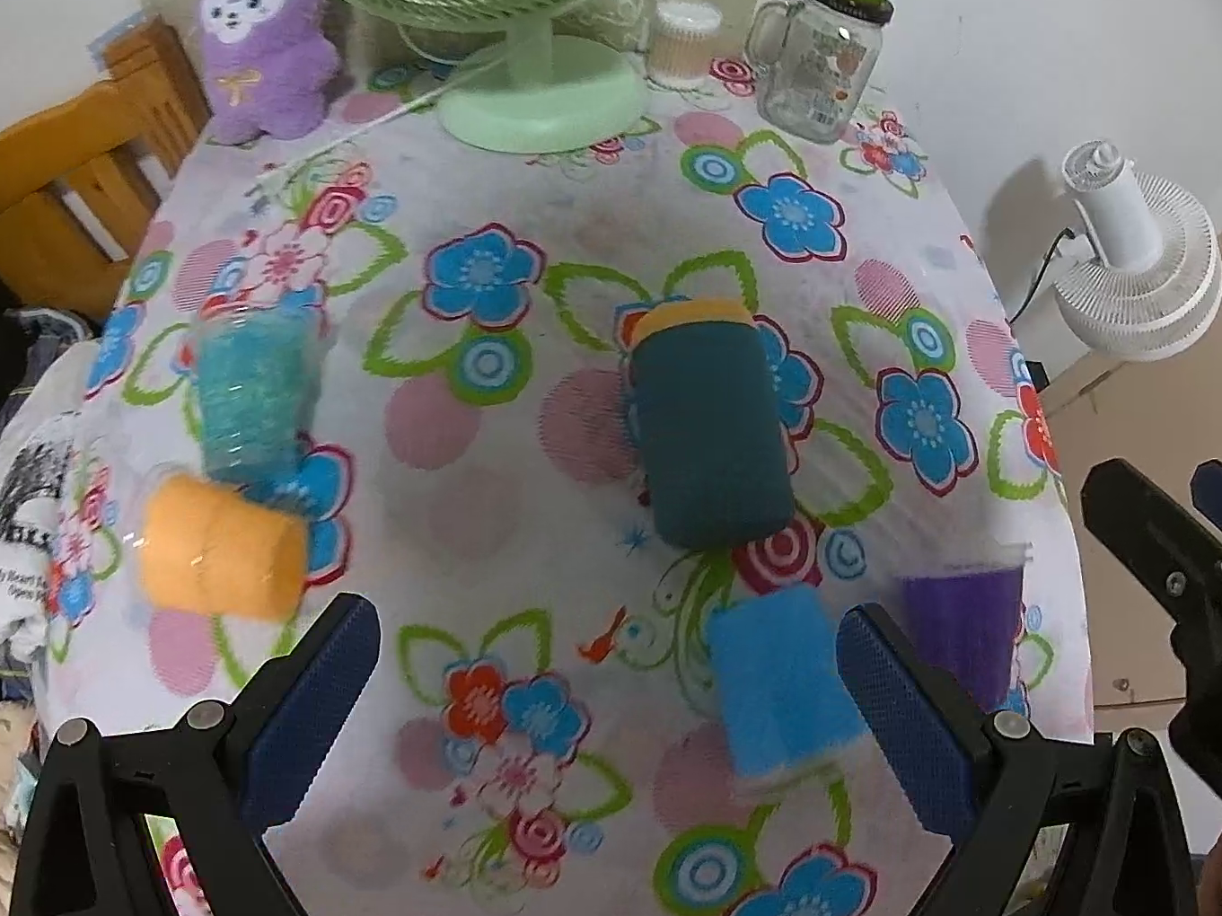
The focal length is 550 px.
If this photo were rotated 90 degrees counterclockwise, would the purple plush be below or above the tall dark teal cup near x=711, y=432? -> below
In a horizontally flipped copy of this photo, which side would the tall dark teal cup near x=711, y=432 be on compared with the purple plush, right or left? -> left
